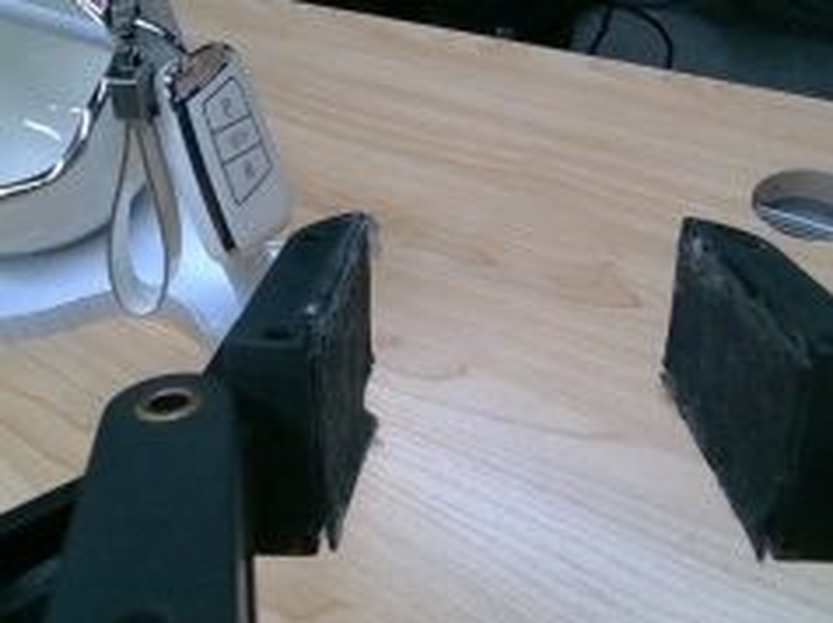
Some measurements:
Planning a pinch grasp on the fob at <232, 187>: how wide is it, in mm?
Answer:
approx. 34 millimeters
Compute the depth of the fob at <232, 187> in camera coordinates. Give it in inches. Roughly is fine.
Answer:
approx. 10 inches
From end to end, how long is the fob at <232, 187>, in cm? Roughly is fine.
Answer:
approx. 6 centimeters
